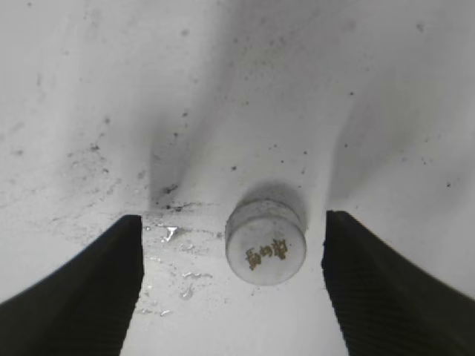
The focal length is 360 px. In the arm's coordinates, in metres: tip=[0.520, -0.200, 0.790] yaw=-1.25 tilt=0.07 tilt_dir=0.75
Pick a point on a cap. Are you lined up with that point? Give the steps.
Cap: pixel (266, 242)
Going straight down, the gripper lands at: (235, 235)
Gap right in the picture ≈ 0.010 m
Gap up in the picture ≈ -0.002 m
Picture right, in the arm's axes = (cos(yaw), sin(yaw)) = (cos(-1.25), sin(-1.25)) = (0.315, -0.949)
Picture up, in the arm's axes = (-sin(yaw), cos(yaw)) = (0.949, 0.315)
Move = gap right × picture right + gap up × picture up = 0.010 × (0.315, -0.949) + (-0.002) × (0.949, 0.315) = (0.001, -0.010) m
Goal = tip + move = (0.520, -0.200) + (0.001, -0.010) = (0.521, -0.210) m
Length of the move = √(0.001² + (-0.010)²) = 0.010 m
Lined up (within 0.02 m)? 0.010 < 0.02, so yes
